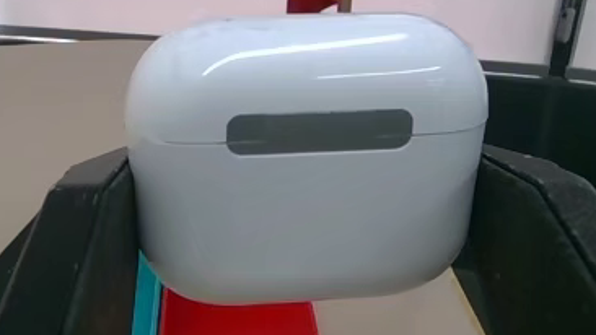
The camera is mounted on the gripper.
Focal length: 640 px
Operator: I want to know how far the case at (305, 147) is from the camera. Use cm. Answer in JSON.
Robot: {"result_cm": 8.5}
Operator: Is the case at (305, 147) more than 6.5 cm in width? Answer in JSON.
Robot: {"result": false}
